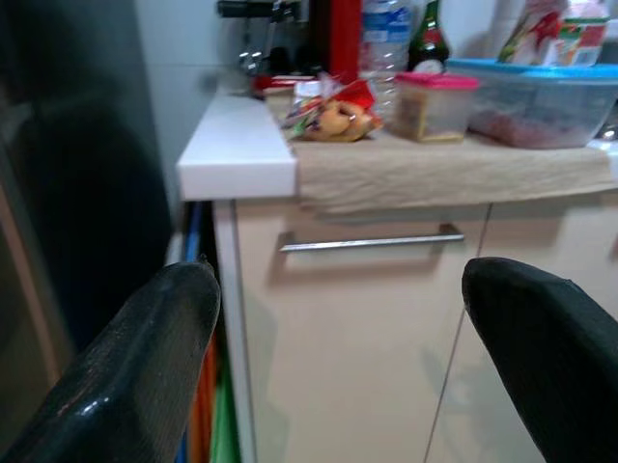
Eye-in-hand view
### How much more remote from the camera is the spot at (445, 245) than the spot at (572, 318)? No need to be exact.
38 centimetres

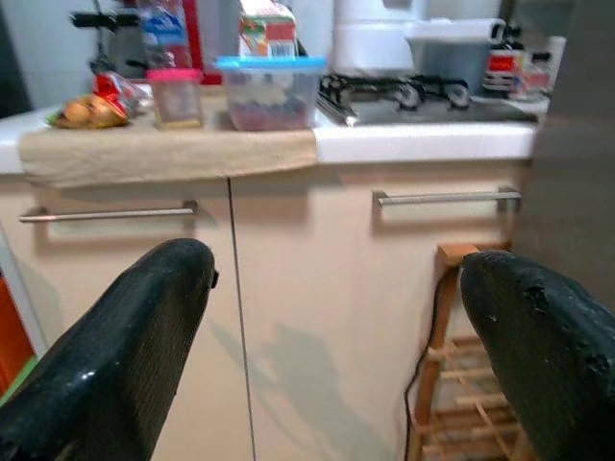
### How much more remote from the camera is the spot at (531, 170) than the spot at (170, 366)? No need to be exact.
42 centimetres

